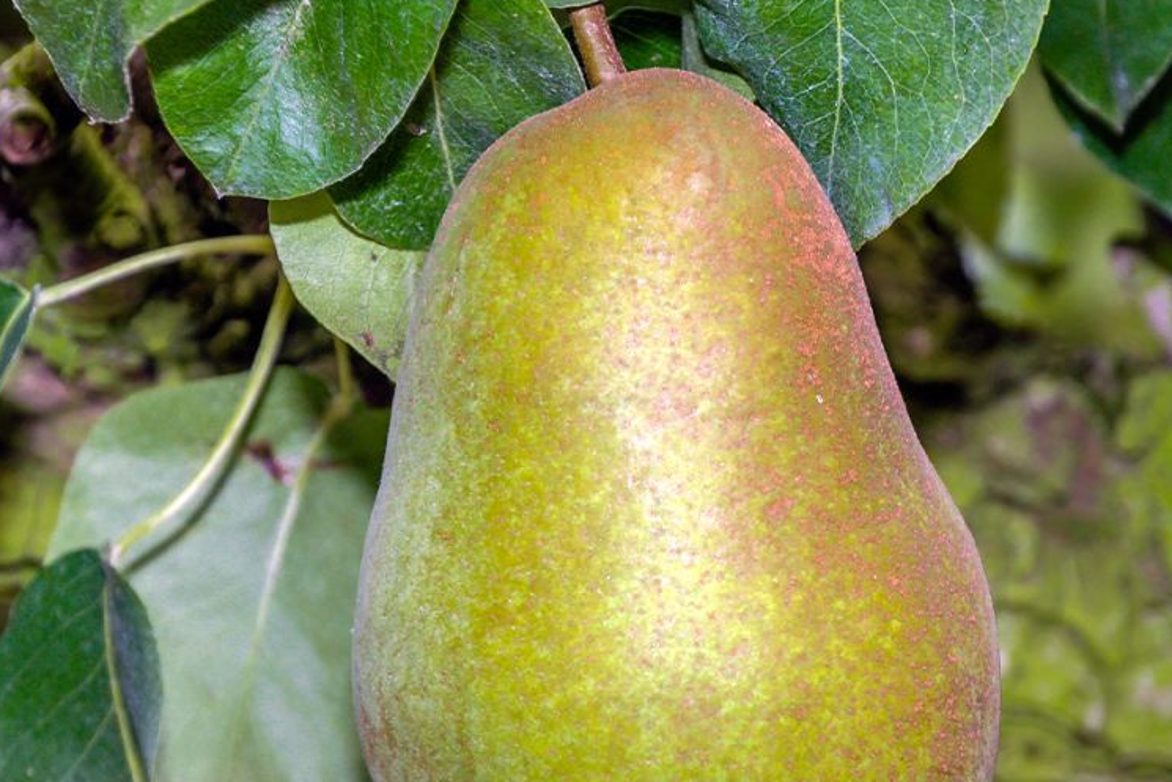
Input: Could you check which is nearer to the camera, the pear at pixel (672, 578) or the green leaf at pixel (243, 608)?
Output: The pear.
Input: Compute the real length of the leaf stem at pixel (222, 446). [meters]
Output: 0.040 m.
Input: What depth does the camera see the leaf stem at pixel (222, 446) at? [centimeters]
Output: 34.1 cm.
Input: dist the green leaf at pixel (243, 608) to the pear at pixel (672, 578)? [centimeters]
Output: 10.2 cm.
